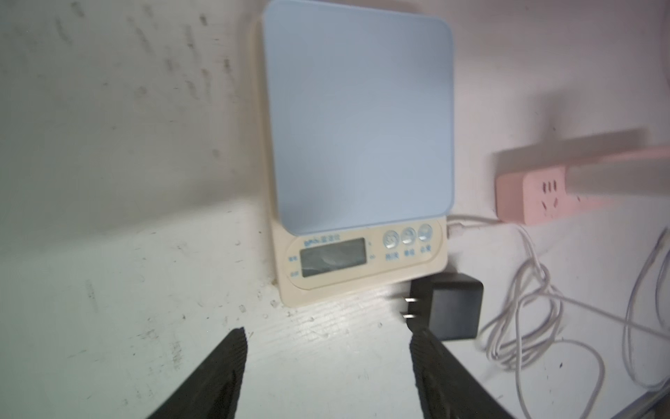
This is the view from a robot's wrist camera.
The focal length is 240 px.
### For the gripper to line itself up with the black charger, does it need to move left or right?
right

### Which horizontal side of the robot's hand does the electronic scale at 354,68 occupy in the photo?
right

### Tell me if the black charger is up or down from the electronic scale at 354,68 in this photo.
down

